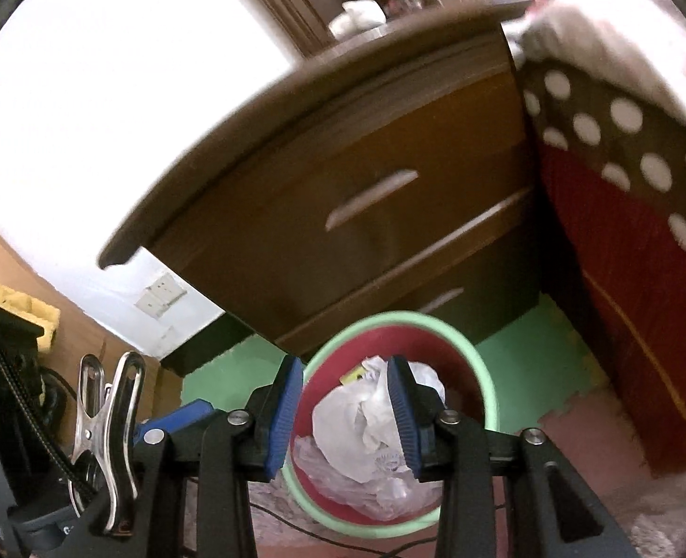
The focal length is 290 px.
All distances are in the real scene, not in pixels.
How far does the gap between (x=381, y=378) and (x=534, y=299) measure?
1.205ft

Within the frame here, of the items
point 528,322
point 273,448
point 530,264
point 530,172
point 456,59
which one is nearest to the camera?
point 273,448

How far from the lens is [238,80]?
431mm

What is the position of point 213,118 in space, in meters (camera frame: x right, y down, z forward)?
(-0.252, -0.314, 0.466)

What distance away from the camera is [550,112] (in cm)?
19.4

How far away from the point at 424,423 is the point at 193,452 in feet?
0.212

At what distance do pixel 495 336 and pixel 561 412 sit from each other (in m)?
0.204

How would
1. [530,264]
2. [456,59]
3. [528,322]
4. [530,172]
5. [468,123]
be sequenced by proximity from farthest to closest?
[528,322] → [530,264] → [530,172] → [468,123] → [456,59]

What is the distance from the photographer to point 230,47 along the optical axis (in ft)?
1.257

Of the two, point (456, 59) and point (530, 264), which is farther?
point (530, 264)

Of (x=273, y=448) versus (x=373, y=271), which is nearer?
(x=273, y=448)

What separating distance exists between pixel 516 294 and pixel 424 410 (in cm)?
43.7

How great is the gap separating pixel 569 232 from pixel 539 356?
28.3 centimetres

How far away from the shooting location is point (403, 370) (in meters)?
0.102

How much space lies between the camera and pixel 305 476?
0.266 metres

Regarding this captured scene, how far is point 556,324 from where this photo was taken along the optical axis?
454mm

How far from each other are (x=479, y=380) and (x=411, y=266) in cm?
14.0

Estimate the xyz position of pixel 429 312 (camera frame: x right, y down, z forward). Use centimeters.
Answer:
(11.6, 4.5, 37.7)

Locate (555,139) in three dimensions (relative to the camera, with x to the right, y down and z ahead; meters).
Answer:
(0.210, -0.140, 0.207)

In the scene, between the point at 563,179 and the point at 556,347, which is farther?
the point at 556,347

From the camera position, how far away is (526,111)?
21.9 cm

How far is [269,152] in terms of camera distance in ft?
0.640

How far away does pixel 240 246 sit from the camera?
9.47 inches
